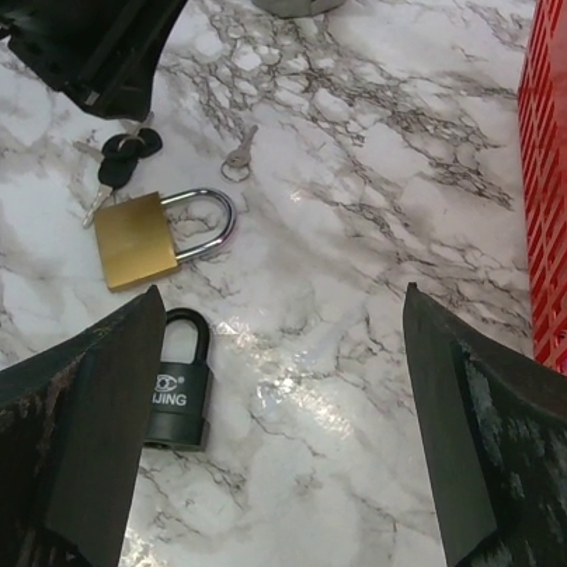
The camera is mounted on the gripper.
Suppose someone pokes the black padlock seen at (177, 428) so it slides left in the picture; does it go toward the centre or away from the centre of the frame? Away from the centre
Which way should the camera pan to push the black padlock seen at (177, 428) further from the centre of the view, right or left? Right
